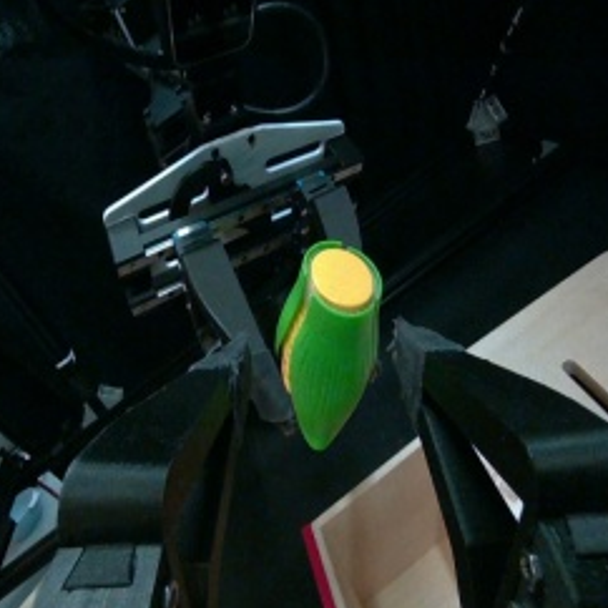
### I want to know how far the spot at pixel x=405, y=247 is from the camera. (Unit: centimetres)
56 centimetres

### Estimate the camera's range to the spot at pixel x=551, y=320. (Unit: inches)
10 inches

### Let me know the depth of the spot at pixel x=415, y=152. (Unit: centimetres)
64 centimetres

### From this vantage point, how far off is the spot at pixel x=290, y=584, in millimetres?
336 millimetres

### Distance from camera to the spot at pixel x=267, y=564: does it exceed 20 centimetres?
Yes

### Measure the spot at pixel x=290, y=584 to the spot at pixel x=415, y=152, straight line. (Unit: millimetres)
516 millimetres

